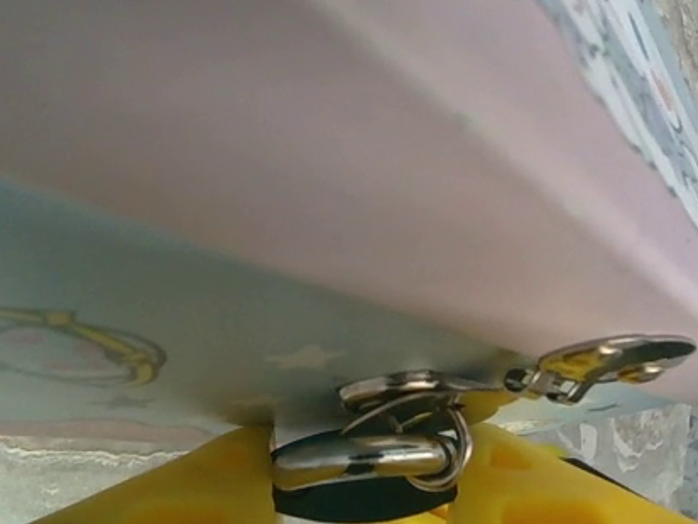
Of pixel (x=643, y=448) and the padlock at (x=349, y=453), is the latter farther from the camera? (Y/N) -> N
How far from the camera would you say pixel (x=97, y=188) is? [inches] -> Around 1.5 inches.
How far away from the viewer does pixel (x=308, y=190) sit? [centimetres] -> Close to 4.2 centimetres.
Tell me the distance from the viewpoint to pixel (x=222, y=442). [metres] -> Estimated at 0.087 metres.
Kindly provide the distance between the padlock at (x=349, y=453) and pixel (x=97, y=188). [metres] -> They're about 0.047 metres apart.
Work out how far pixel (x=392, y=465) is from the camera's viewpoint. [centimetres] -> It's roughly 7.6 centimetres from the lens.
